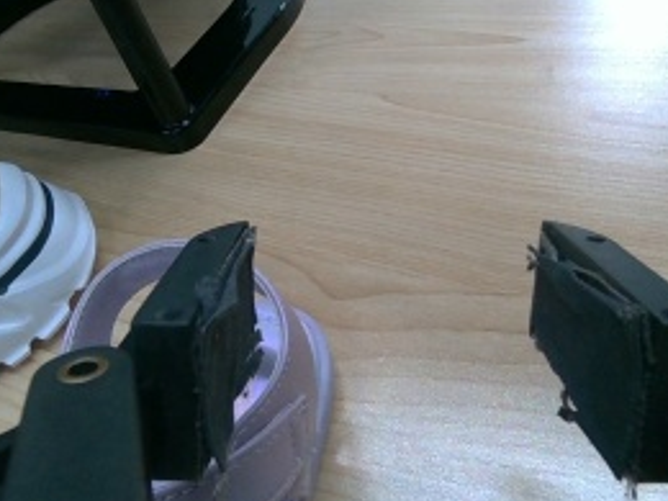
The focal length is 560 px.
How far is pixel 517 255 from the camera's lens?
0.187m

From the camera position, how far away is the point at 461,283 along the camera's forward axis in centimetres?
18.5

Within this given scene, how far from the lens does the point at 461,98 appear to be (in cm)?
24.4

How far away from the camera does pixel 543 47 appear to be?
0.834ft

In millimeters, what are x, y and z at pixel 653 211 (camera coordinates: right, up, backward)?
(109, 13, -186)

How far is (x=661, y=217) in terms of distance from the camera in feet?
0.604

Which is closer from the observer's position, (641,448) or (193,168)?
(641,448)

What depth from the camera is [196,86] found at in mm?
270

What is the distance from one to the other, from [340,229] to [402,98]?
8.0 cm

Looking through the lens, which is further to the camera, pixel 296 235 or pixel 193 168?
pixel 193 168

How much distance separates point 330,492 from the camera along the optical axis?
0.153 metres

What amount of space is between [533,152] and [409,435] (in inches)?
4.74

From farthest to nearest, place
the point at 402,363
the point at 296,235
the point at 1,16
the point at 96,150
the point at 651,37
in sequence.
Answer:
1. the point at 1,16
2. the point at 96,150
3. the point at 651,37
4. the point at 296,235
5. the point at 402,363

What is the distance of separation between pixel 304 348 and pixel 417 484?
0.208ft

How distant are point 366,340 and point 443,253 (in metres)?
0.042

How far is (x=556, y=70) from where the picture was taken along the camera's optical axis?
243mm

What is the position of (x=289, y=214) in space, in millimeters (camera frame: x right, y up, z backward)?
(-18, 14, -222)

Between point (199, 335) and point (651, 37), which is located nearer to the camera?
point (199, 335)

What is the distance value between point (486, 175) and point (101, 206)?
16.6 centimetres

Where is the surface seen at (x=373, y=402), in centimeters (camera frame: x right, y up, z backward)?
(1.2, -4.5, -16.6)

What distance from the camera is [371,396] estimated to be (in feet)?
0.548

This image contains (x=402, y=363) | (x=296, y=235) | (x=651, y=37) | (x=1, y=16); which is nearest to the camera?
(x=402, y=363)

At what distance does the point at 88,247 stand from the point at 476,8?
0.728 ft
